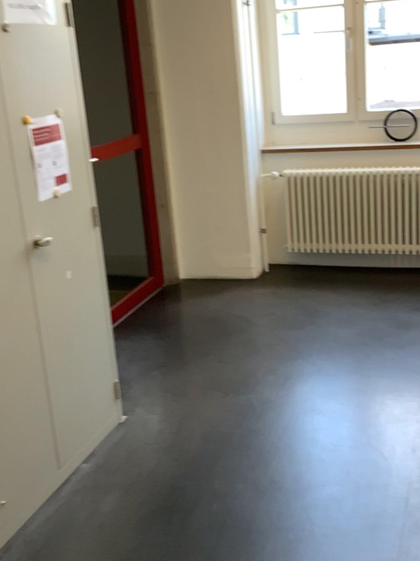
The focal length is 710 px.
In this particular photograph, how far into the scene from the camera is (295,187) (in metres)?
4.90

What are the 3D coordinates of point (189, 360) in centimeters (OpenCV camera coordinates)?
(-11, 42, 377)

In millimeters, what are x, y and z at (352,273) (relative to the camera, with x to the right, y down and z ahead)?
(974, -46, 4838)

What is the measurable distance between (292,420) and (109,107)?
2.79 metres

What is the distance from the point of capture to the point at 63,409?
289cm

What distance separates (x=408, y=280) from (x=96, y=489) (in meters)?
2.69

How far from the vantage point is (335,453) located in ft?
9.29

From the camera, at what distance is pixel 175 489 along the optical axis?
8.87 feet

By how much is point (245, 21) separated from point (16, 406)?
3279mm

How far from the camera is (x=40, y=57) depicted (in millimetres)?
2581

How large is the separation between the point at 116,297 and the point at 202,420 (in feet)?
5.61

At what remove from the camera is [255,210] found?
496cm

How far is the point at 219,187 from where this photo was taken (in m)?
4.86

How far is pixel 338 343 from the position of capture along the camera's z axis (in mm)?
3809

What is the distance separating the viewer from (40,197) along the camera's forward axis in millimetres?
2658

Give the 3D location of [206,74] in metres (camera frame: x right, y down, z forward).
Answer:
(-0.03, -1.37, 4.64)

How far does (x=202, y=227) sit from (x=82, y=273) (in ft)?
6.68
